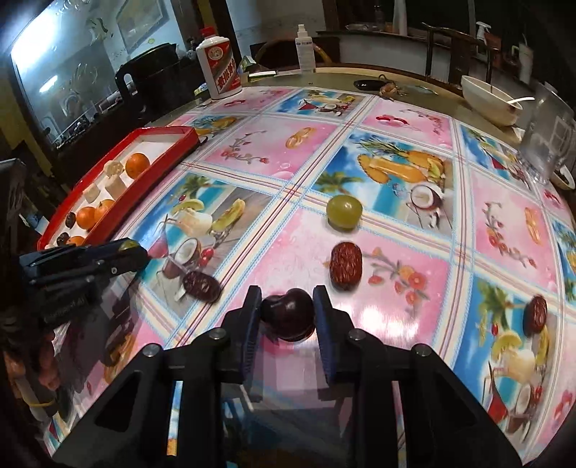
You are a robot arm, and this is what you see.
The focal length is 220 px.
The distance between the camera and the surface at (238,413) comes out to 3.7 inches.
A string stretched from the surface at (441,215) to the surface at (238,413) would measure 8.0 inches.
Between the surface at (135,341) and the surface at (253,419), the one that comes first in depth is the surface at (253,419).
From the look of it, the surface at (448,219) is 5.8 inches from the camera.
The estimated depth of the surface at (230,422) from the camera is 3.6 inches.
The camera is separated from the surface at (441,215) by 5.9 inches.
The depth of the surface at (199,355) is 2.5 inches.
